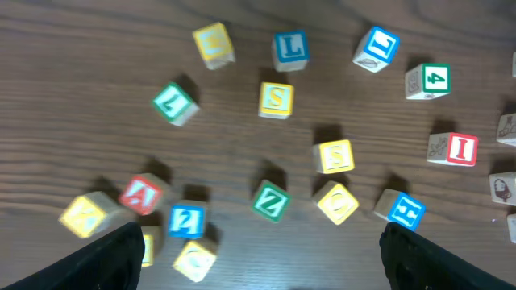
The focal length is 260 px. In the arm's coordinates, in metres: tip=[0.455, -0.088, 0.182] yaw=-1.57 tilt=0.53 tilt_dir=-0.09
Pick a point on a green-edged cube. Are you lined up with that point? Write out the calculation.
Green-edged cube: at (272, 198)
Where the gripper would land: (249, 189)
Error right in the image ≈ 0.022 m
Error up in the image ≈ -0.005 m
Image right, in the arm's axes = (cos(yaw), sin(yaw)) = (cos(-1.57), sin(-1.57)) = (0.001, -1.000)
Image up, in the arm's axes = (-sin(yaw), cos(yaw)) = (1.000, 0.001)
Move = error right × image right + error up × image up = 0.022 × (0.001, -1.000) + (-0.005) × (1.000, 0.001) = (-0.005, -0.022) m
Target = tip + move = (0.455, -0.088) + (-0.005, -0.022) = (0.450, -0.110) m
Length of the move = √((-0.005)² + (-0.022)²) = 0.023 m
Lined up (within 0.02 m)? 0.023 ≥ 0.02, so no
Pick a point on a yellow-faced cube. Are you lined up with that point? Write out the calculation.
Yellow-faced cube: at (276, 93)
Where the gripper would land: (249, 189)
Error right in the image ≈ 0.025 m
Error up in the image ≈ 0.097 m
Image right, in the arm's axes = (cos(yaw), sin(yaw)) = (cos(-1.57), sin(-1.57)) = (0.001, -1.000)
Image up, in the arm's axes = (-sin(yaw), cos(yaw)) = (1.000, 0.001)
Move = error right × image right + error up × image up = 0.025 × (0.001, -1.000) + 0.097 × (1.000, 0.001) = (0.097, -0.025) m
Target = tip + move = (0.455, -0.088) + (0.097, -0.025) = (0.552, -0.113) m
Length of the move = √(0.097² + (-0.025)²) = 0.100 m
Lined up (within 0.02 m)? 0.100 ≥ 0.02, so no
